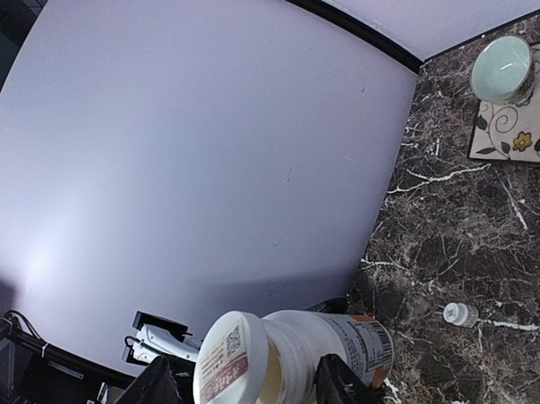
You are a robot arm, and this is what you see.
Suppose the left side of the image were blacked out. Would the white cap seen at (455, 313) be hidden?
no

If a scanner swept across the photo starting from its right edge, which would it reach first, the white cap seen at (455, 313) or the white pill bottle seen at (256, 366)?
the white cap

If a flash went off at the camera, which object would its light reach first, the white cap seen at (455, 313) or the white pill bottle seen at (256, 366)?
the white pill bottle

When painting this scene from back to front, would the white cap seen at (455, 313) be painted before the white pill bottle seen at (256, 366)?
yes

